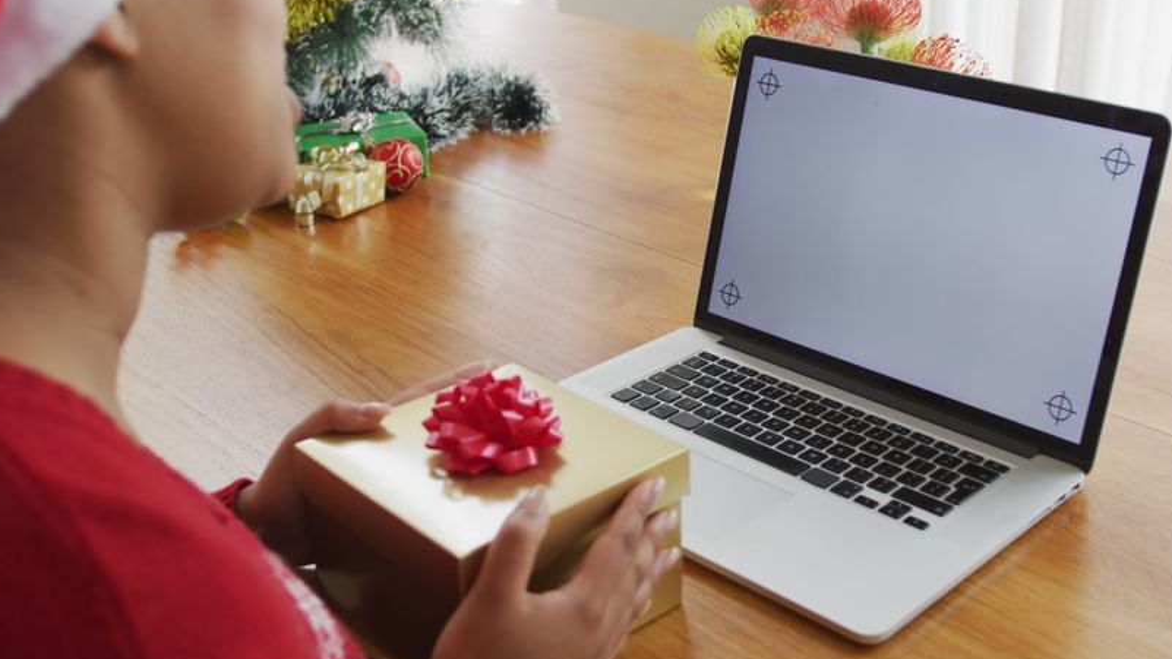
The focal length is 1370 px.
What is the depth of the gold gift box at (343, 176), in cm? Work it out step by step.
Edge pixels: (290, 194), (386, 194)
Real size ≈ 9.2 cm
Apparent size = 386 − 290 = 96 px
Distance from the camera = focal length × real size ÷ apparent size = 1370 × 9.2 ÷ 96 = 131.3 cm
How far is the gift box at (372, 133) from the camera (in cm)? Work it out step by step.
Edge pixels: (298, 129), (429, 147)
Real size ≈ 13.3 cm
Apparent size = √((429 − 298)² + (147 − 129)²) = 132 px
Distance from the camera = focal length × real size ÷ apparent size = 1370 × 13.3 ÷ 132 = 138.0 cm
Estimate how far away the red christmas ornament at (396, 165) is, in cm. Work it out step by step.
Edge pixels: (383, 140), (409, 190)
Real size ≈ 5.5 cm
Apparent size = √((409 − 383)² + (190 − 140)²) = 56 px
Distance from the camera = focal length × real size ÷ apparent size = 1370 × 5.5 ÷ 56 = 134.6 cm
